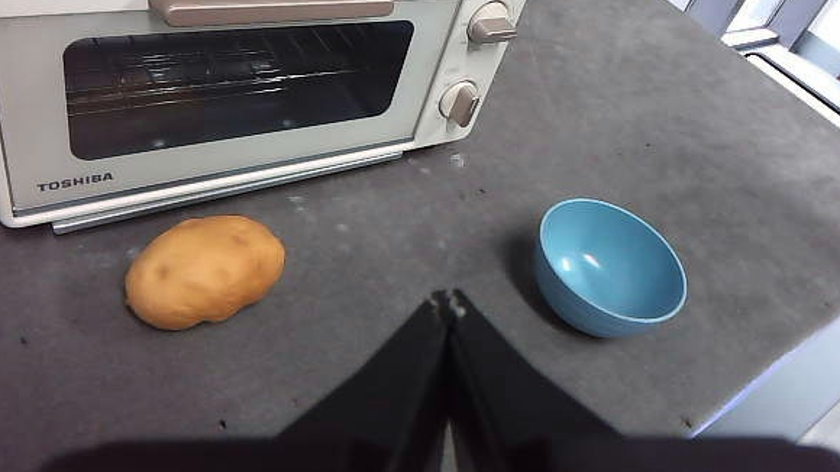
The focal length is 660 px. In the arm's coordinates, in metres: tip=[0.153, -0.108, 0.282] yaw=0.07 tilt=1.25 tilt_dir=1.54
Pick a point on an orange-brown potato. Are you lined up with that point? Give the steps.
Orange-brown potato: at (206, 270)
Spot straight below the gripper: below the image
Error right in the image: about -0.087 m
Error up in the image: about 0.190 m
Image right, in the arm's axes = (cos(yaw), sin(yaw)) = (cos(0.07), sin(0.07)) = (0.998, 0.070)
Image up, in the arm's axes = (-sin(yaw), cos(yaw)) = (-0.070, 0.998)
Move = error right * image right + error up * image up = -0.087 * (0.998, 0.070) + 0.190 * (-0.070, 0.998) = (-0.100, 0.184) m
Goal = tip + move = (0.153, -0.108) + (-0.100, 0.184) = (0.053, 0.076) m
Distance to move = sqrt((-0.100)^2 + 0.184^2) = 0.209 m
Lined up (within 0.02 m)? 0.209 >= 0.02, so no
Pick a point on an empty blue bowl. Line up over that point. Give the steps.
Empty blue bowl: at (610, 267)
Spot straight below the gripper: below the image
Error right in the image: about 0.213 m
Error up in the image: about 0.299 m
Image right, in the arm's axes = (cos(yaw), sin(yaw)) = (cos(0.07), sin(0.07)) = (0.998, 0.070)
Image up, in the arm's axes = (-sin(yaw), cos(yaw)) = (-0.070, 0.998)
Move = error right * image right + error up * image up = 0.213 * (0.998, 0.070) + 0.299 * (-0.070, 0.998) = (0.192, 0.313) m
Goal = tip + move = (0.153, -0.108) + (0.192, 0.313) = (0.345, 0.205) m
Distance to move = sqrt(0.192^2 + 0.313^2) = 0.367 m
Lined up before the move (within 0.02 m)? 0.367 >= 0.02, so no
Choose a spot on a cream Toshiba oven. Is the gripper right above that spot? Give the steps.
Cream Toshiba oven: at (235, 48)
Spot straight below the gripper: below the image
Error right in the image: about -0.099 m
Error up in the image: about 0.285 m
Image right, in the arm's axes = (cos(yaw), sin(yaw)) = (cos(0.07), sin(0.07)) = (0.998, 0.070)
Image up, in the arm's axes = (-sin(yaw), cos(yaw)) = (-0.070, 0.998)
Move = error right * image right + error up * image up = -0.099 * (0.998, 0.070) + 0.285 * (-0.070, 0.998) = (-0.119, 0.277) m
Goal = tip + move = (0.153, -0.108) + (-0.119, 0.277) = (0.034, 0.169) m
Distance to move = sqrt((-0.119)^2 + 0.277^2) = 0.301 m
Lined up (within 0.02 m)? 0.301 >= 0.02, so no
